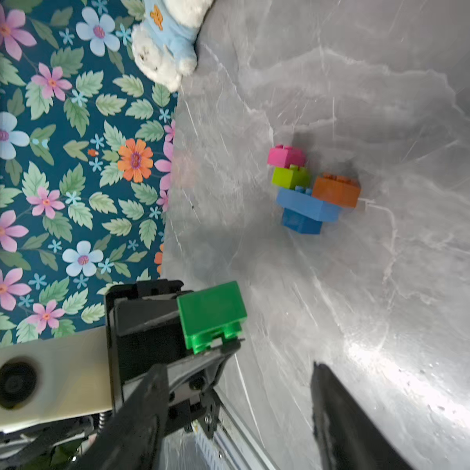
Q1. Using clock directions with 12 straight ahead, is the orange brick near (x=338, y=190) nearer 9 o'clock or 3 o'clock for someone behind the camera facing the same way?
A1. 3 o'clock.

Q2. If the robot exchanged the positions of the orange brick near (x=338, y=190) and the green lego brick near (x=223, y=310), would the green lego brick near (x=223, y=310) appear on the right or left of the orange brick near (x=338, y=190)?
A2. Right.

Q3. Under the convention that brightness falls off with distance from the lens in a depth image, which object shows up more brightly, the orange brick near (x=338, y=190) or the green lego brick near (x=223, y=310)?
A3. The green lego brick.

